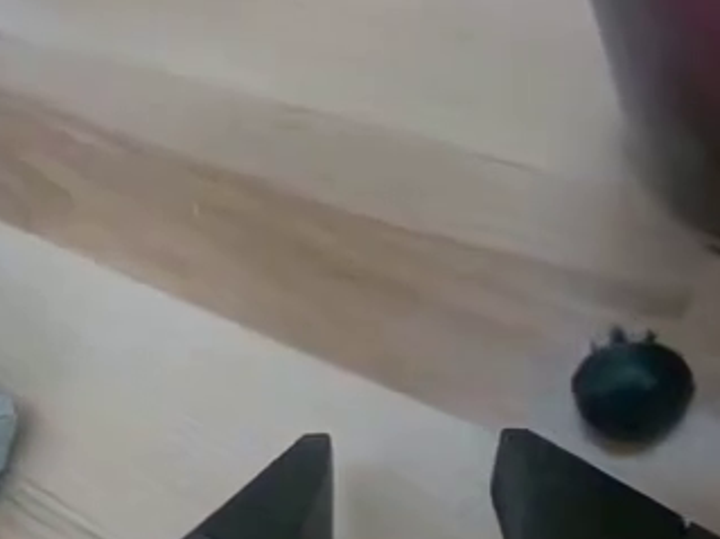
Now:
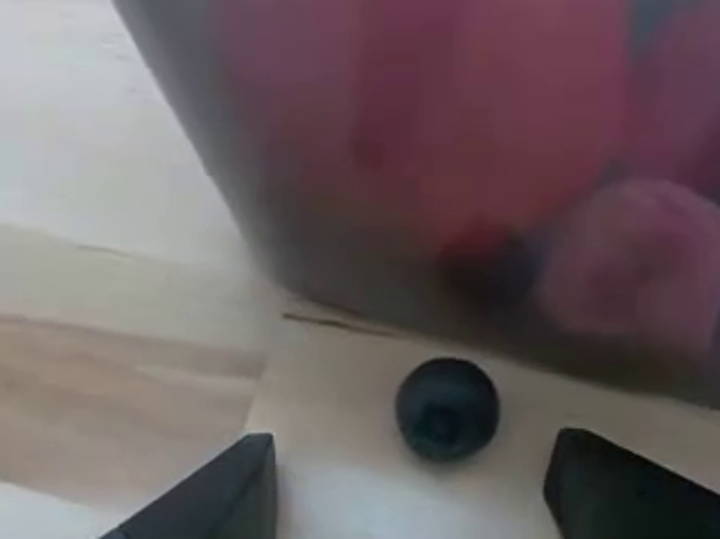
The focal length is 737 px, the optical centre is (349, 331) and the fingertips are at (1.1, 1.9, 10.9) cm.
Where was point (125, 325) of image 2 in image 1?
[525, 246]
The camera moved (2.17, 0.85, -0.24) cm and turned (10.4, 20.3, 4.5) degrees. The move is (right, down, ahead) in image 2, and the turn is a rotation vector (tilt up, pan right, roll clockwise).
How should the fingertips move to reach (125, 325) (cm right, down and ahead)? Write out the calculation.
In image 1: (525, 246)
Lens distortion: small
Corrected for the turn = (525, 246) rotated by (-10.4, -20.3, -4.5) degrees = (258, 379)
Disparity in x = 258 - 125 = 133 px
Pixels from centre = 258 - 349 = -91 px
Depth = (focal length * move right - pixels from centre * move ahead) / disparity = (737 * 2.17 - (-91) * (-0.24)) / 133 = (1599.29 - 21.84) / 133 = 1577.45 / 133 = 11.9 cm
Right of the camera = (x - centre x) * depth / focal length = (125 - 349) * 11.9 / 737 = -3.6 cm
Down from the camera = (y - centre y) * depth / focal length = (325 - 331) * 11.9 / 737 = -0.1 cm
From the fingertips = (right, down, depth) - fingertips = (-3.6, -0.1, 11.9) - (1.1, 1.9, 10.9) = (-4.7, -2.0, 1.0) cm
Is that point where the fingertips would close? no
